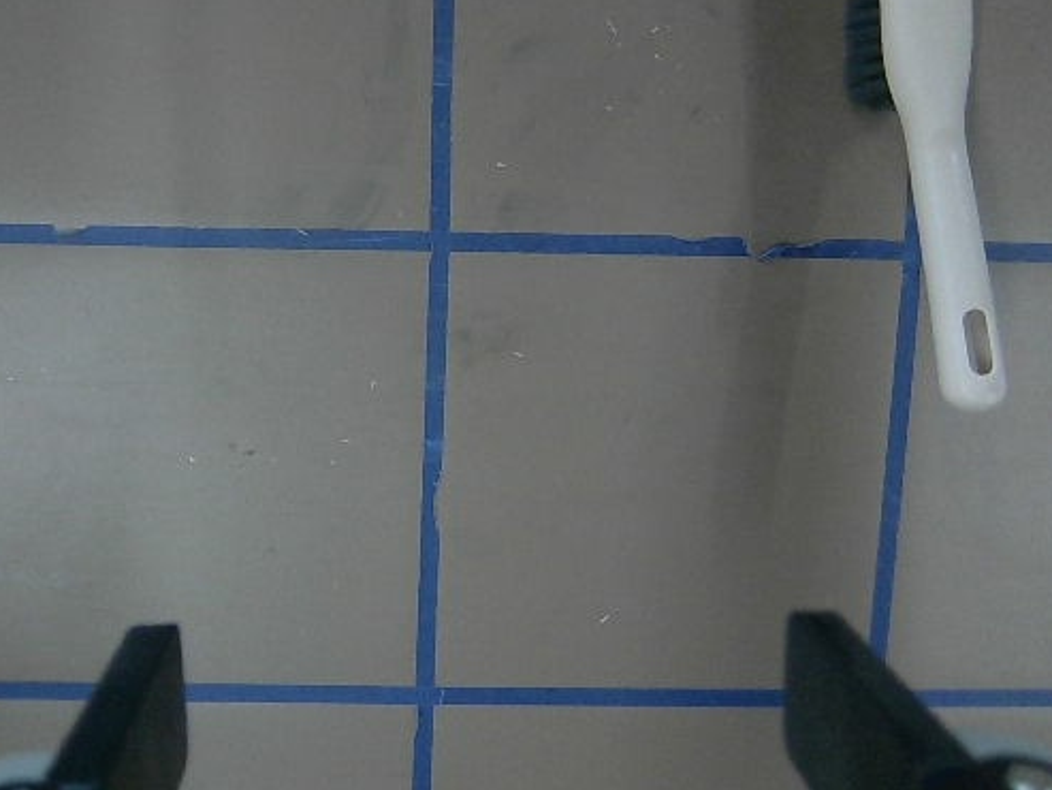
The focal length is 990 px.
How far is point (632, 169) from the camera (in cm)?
48.6
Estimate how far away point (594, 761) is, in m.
0.524
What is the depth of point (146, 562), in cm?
50.8
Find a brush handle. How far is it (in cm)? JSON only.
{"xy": [965, 334], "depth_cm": 41.4}
